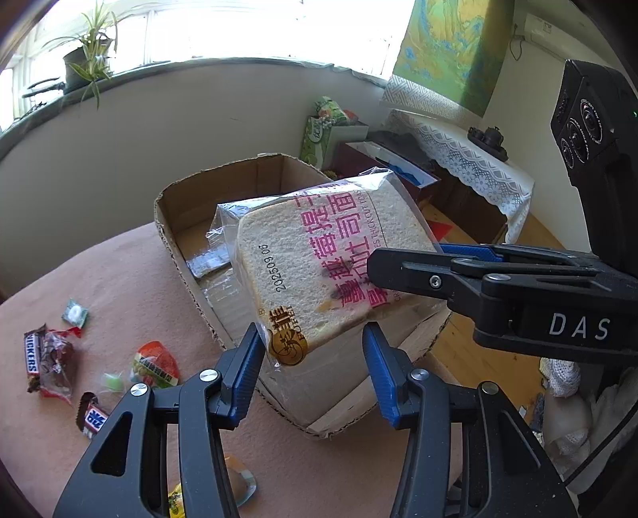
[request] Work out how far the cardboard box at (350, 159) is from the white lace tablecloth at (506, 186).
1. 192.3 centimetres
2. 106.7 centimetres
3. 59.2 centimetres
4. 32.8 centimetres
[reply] 3.
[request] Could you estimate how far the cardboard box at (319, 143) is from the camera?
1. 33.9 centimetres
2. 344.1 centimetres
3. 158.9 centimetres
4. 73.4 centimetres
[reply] 4.
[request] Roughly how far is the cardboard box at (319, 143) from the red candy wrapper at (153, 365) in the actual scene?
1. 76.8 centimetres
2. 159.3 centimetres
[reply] 1.
